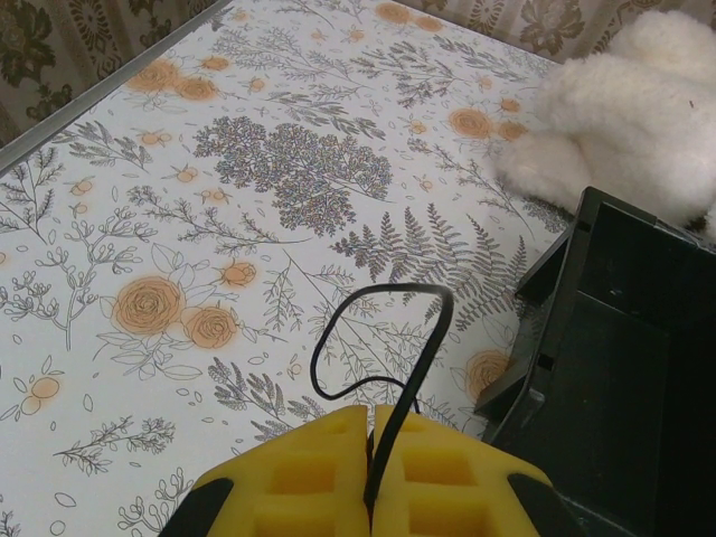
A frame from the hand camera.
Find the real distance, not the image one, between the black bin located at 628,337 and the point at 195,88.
Close to 38.5 cm.
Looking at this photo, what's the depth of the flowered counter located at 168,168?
Somewhere near 31.7 cm.
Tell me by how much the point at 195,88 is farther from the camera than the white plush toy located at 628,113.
Looks like 10.3 cm.
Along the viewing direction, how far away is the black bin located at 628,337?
I'd say 29.3 cm.
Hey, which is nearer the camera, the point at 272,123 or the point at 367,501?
The point at 367,501, by the look of it.
